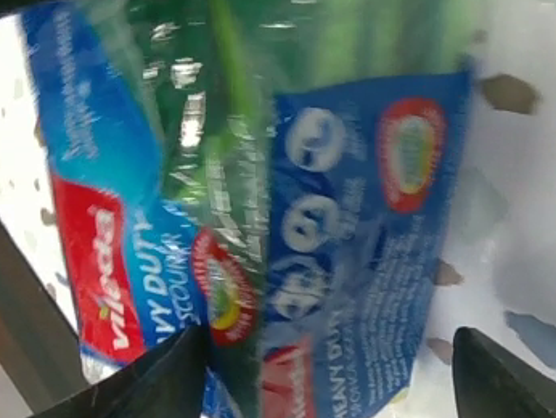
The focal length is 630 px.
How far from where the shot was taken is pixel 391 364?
0.159m

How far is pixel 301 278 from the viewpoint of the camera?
0.124m

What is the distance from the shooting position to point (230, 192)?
11.8 cm

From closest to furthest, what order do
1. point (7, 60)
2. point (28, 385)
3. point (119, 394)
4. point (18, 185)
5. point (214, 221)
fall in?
point (119, 394), point (214, 221), point (7, 60), point (18, 185), point (28, 385)

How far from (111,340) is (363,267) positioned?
0.069 metres

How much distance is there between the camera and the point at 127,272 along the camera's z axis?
0.485ft

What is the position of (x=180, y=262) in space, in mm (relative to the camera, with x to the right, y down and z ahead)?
(-20, 12, 136)

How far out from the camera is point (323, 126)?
4.48 inches

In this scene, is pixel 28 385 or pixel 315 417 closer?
pixel 315 417

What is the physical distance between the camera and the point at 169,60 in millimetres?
122

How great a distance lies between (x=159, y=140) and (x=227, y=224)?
0.075ft

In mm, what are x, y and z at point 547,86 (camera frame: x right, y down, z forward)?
(56, -26, 130)

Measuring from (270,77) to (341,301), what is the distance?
5.2cm

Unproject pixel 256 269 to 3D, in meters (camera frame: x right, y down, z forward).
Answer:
(-0.004, 0.012, 0.120)

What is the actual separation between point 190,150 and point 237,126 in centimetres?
1.4

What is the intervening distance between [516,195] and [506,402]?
5.9 centimetres

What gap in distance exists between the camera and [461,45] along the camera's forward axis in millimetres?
135

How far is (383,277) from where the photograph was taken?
0.468ft

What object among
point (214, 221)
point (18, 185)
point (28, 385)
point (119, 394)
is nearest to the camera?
point (119, 394)

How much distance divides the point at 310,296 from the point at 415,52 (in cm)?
5.3

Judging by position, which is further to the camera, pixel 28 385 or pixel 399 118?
pixel 28 385

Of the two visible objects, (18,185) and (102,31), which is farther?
(18,185)

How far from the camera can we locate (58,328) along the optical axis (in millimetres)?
343
